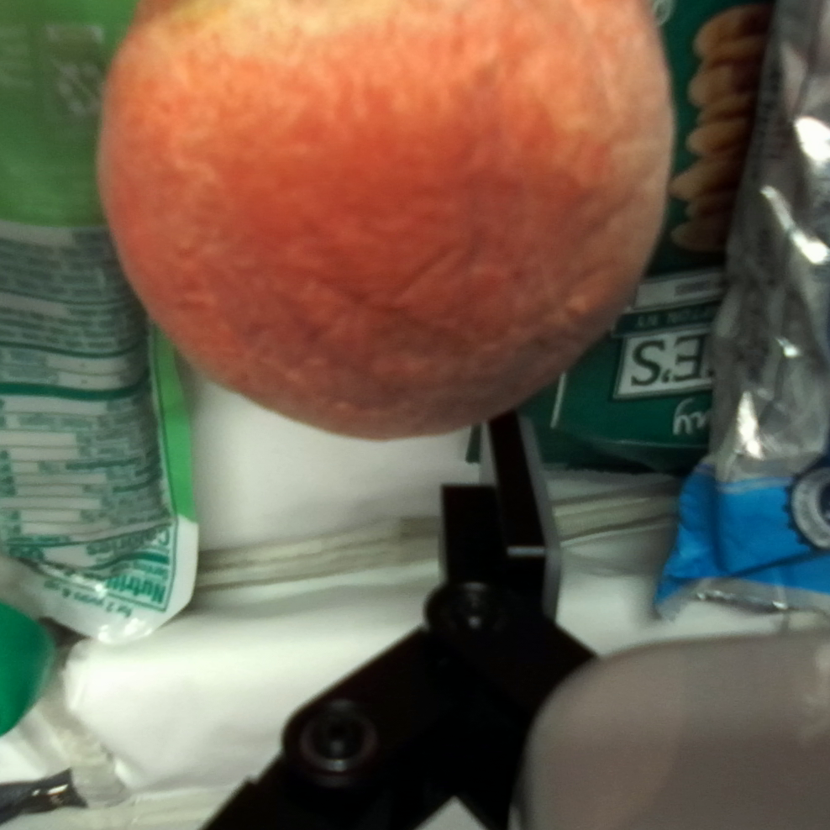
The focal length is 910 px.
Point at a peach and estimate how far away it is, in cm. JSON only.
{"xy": [389, 201], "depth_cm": 9.1}
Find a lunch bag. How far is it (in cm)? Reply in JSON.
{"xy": [286, 517], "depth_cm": 20.3}
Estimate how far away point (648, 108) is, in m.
0.096
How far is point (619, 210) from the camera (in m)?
0.098
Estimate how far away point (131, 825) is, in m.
0.227
